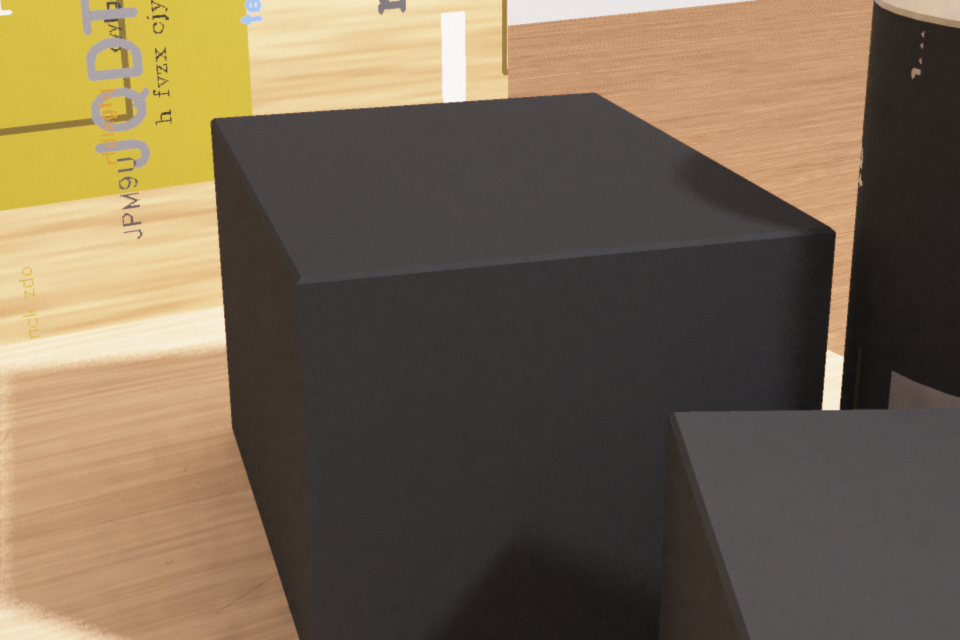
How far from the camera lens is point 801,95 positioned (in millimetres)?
4033

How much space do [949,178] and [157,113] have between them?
297 millimetres

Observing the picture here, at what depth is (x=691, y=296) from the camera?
0.235 metres

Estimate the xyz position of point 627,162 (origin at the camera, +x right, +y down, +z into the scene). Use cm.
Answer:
(2.7, -2.9, 27.8)

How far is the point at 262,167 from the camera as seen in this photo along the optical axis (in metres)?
0.276

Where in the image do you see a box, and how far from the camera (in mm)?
[493, 353], 229 mm

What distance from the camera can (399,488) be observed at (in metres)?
0.232

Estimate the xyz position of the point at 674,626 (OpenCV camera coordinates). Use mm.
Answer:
(28, 44, 217)

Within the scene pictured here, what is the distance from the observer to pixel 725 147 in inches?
137.74

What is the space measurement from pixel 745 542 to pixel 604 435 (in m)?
0.058

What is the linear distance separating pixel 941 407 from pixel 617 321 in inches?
2.10

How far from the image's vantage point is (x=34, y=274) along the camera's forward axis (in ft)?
1.515

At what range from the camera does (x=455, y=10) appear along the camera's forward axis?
507mm

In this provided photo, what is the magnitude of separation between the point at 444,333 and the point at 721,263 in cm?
4.5

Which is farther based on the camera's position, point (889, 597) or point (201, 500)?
point (201, 500)

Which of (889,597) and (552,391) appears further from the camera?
(552,391)

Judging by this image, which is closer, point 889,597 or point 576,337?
point 889,597

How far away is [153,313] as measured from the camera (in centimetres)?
48.5
